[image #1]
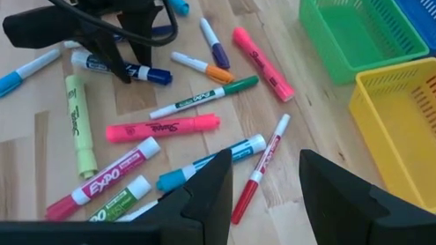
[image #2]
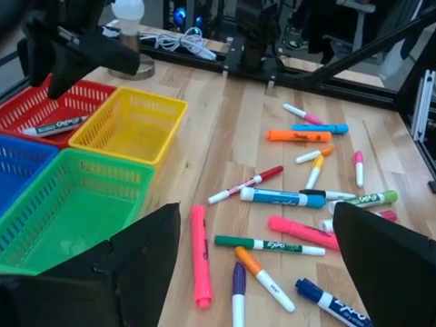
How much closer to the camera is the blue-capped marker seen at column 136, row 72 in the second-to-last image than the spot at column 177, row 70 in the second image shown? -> 31.6 centimeters
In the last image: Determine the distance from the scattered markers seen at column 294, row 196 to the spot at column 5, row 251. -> 33.1 centimeters
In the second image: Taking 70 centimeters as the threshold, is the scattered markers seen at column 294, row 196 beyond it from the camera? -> no
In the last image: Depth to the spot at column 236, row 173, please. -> 44.7 centimeters
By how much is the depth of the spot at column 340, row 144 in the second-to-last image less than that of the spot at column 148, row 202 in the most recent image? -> 5.6 centimeters
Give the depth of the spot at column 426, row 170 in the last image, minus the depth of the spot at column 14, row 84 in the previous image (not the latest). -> 17.3 centimeters
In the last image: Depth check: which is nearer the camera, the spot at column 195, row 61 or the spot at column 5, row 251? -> the spot at column 5, row 251
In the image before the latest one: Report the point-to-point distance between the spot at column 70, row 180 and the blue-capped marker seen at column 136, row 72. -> 13.9 centimeters
